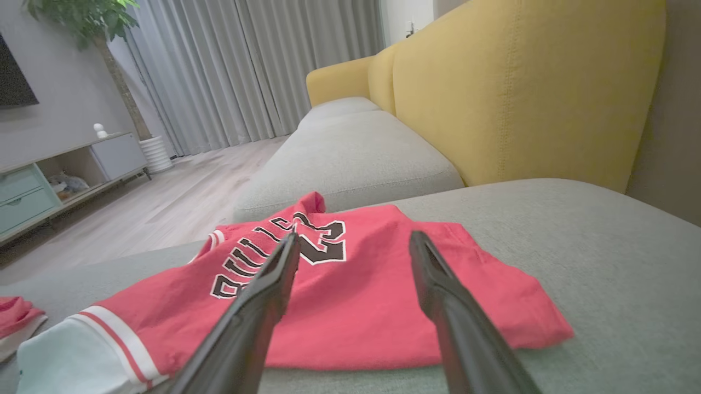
The point at column 264, row 87 and the garment near column 350, row 296 are 3.63 metres apart.
Behind the point at column 394, row 228, at a greater camera distance, sits the point at column 264, row 87, by 3.00 metres.
The garment near column 350, row 296 is at a depth of 0.23 metres.
From the lens, the point at column 321, row 90 is about 2.71 metres away.
The distance from the camera to the point at column 76, row 163 comes out to 2.10 metres.
The depth of the point at column 217, row 91 is 3.26 metres.
A straight line from the point at column 217, row 91 to the point at column 394, row 228 would be 3.77 metres long.
The distance between the lens and the point at column 195, row 148 is 3.55 metres.
